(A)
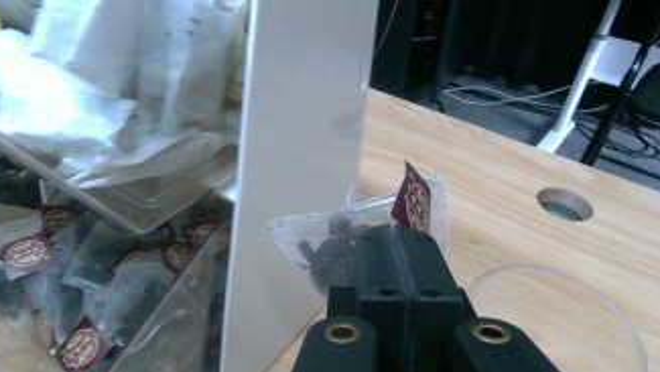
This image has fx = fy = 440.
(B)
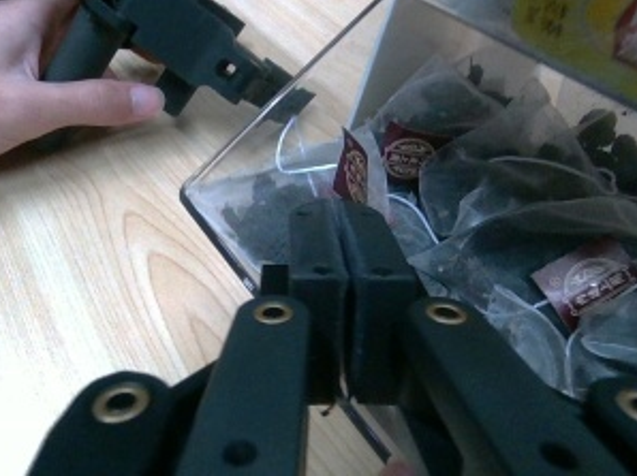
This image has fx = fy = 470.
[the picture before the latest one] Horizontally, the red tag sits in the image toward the left.
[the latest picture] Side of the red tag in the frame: right.
